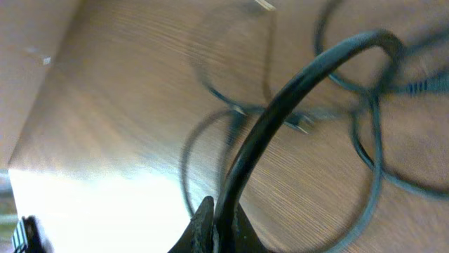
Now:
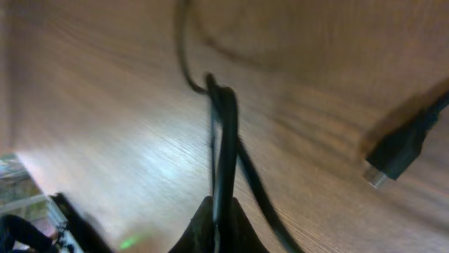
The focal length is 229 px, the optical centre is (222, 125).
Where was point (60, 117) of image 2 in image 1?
[59, 151]
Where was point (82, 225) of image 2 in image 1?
[39, 252]
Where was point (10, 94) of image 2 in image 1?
[28, 121]
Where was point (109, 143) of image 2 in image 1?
[87, 182]
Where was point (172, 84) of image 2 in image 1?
[141, 151]
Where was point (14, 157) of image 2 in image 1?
[7, 174]
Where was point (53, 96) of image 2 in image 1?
[60, 133]
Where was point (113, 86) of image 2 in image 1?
[104, 139]
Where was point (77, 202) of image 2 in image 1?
[44, 228]
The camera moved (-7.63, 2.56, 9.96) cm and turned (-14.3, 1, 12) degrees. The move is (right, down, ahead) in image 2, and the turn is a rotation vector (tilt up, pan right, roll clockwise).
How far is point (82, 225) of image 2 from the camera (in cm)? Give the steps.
Match in image 1: (39, 252)
Lens distortion: small
Without the rotation = (39, 252) rotated by (14.3, -1, -12) degrees = (76, 217)
Disparity in y = 217 - 225 = -8 px, too small to triangulate
Depth by eye ≈ 43.8 cm
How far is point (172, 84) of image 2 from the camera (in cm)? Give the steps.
Match in image 1: (141, 151)
Lens distortion: small
Without the rotation = (141, 151) rotated by (14.3, -1, -12) degrees = (138, 111)
Disparity in x = 138 - 172 = -34 px
Pixels from centre = 138 - 222 = -84 px
Depth = (focal length · move right - pixels from centre · move ahead) / disparity = (229 · (-7.63) - (-84) · 9.96) / (-34) = (-1747.27 - (-836.64)) / (-34) = -910.63 / (-34) = 26.8 cm
